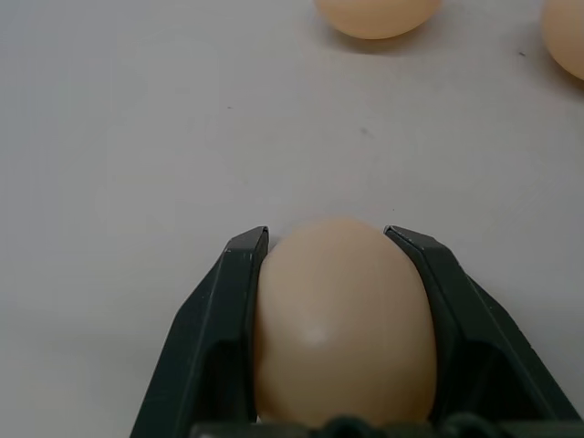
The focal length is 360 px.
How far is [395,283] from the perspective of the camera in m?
0.07

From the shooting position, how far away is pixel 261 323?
0.07 m

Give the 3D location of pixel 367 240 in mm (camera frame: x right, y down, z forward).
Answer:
(16, 4, 74)

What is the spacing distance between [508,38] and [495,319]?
11.4 cm

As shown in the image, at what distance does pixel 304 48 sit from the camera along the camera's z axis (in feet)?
0.46

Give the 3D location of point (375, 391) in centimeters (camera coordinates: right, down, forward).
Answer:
(1.4, 2.9, 6.1)

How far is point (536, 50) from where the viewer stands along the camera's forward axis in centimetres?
12.5

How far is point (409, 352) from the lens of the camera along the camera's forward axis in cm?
6.3

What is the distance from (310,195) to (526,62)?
0.09 m

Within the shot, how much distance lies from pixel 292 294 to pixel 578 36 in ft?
0.38

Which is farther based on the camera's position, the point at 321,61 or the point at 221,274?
the point at 321,61

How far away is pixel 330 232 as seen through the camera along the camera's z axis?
76 mm

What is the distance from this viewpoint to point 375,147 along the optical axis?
11.6cm

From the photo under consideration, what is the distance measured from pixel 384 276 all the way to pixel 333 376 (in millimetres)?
21

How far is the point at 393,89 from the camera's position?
0.412 feet

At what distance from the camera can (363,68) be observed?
132mm

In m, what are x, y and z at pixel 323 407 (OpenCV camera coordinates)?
(0.005, 0.032, 0.061)

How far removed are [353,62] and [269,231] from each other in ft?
0.25

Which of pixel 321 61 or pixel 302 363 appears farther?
pixel 321 61

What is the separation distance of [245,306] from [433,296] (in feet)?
0.12

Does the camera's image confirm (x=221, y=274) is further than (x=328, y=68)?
No
